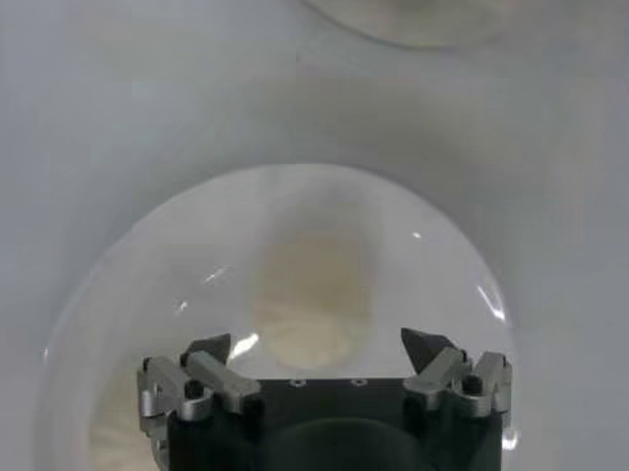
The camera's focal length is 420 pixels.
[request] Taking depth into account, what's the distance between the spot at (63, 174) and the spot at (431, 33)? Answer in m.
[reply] Roughly 0.261 metres.
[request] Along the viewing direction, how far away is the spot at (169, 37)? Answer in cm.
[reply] It's about 26.1 centimetres away.
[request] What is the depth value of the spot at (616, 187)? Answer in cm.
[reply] 35.3 centimetres, roughly.
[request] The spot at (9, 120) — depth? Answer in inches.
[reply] Approximately 9.3 inches.
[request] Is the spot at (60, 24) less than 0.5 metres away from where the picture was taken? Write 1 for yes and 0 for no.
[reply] 1
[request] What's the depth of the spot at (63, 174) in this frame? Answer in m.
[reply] Close to 0.244 metres.
